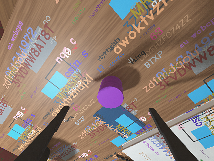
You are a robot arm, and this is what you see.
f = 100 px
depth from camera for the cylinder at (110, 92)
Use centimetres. approx. 12.8 centimetres
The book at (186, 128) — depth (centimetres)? approx. 17.0 centimetres
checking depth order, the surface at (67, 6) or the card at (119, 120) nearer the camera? the surface at (67, 6)
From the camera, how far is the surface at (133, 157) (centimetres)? approx. 21.4 centimetres
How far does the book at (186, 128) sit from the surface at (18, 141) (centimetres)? approx. 35.6 centimetres
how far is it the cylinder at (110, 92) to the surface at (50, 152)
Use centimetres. approx. 25.0 centimetres
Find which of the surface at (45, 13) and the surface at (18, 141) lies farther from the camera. the surface at (18, 141)
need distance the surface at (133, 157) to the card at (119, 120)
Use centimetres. approx. 9.3 centimetres
